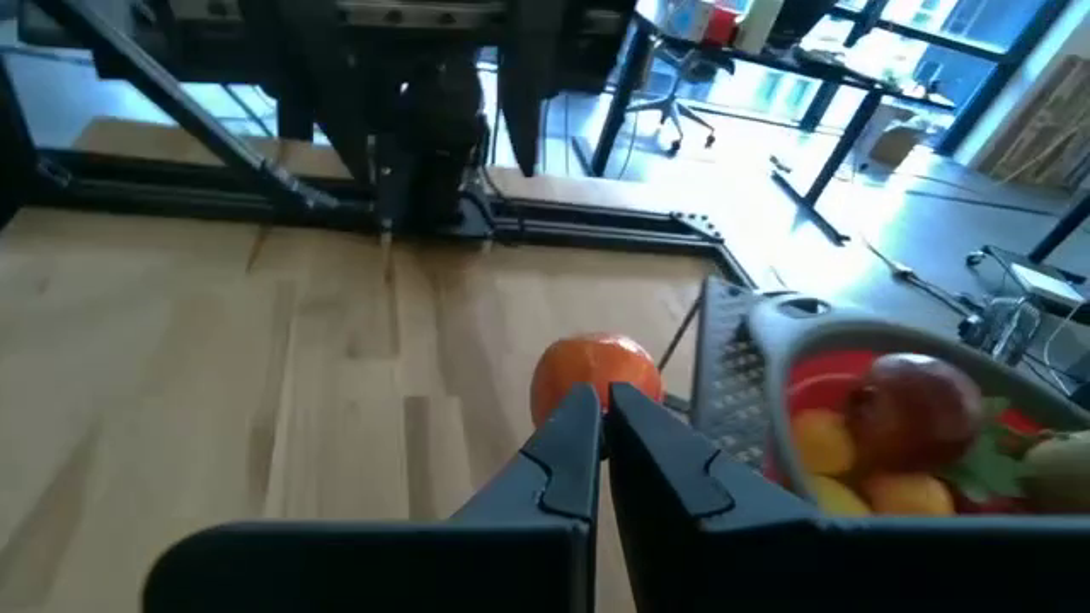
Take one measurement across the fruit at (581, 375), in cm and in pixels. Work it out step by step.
Real size ≈ 2.8 cm
Edge pixels: (532, 385), (653, 361)
Size in the image = √((653 - 532)² + (385 - 361)²) = 123 px
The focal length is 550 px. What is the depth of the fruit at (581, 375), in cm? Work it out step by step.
Depth = focal length × real size / size in the image = 550 × 2.8 / 123 = 12.5 cm
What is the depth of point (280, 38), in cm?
19.7
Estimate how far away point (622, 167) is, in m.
2.938
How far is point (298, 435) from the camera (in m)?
0.385
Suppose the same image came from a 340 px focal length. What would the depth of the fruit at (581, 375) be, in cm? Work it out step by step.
Depth = focal length × real size / size in the image = 340 × 2.8 / 123 = 7.7 cm
